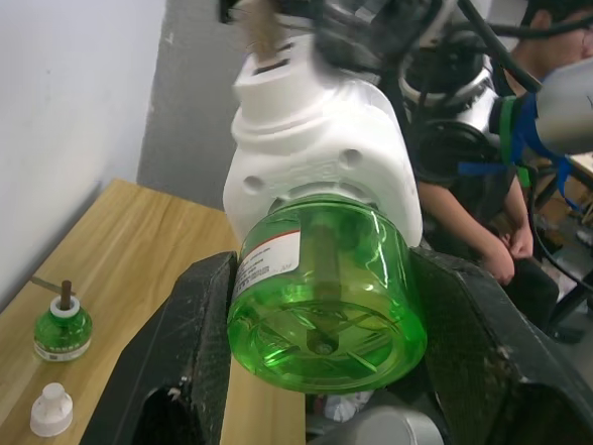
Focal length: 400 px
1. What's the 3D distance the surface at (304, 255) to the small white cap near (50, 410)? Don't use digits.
Thirty-one centimetres.
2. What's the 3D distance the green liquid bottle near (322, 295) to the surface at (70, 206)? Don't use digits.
Forty-six centimetres.
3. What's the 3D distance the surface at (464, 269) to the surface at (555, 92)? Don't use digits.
Twenty-three centimetres.
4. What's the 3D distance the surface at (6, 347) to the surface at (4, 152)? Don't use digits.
Seventeen centimetres.
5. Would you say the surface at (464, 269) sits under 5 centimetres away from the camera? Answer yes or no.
No.
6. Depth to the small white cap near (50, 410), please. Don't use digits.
Twenty-nine centimetres.
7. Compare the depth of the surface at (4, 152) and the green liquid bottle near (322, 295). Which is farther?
The surface at (4, 152).
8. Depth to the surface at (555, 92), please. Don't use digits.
Twenty-five centimetres.
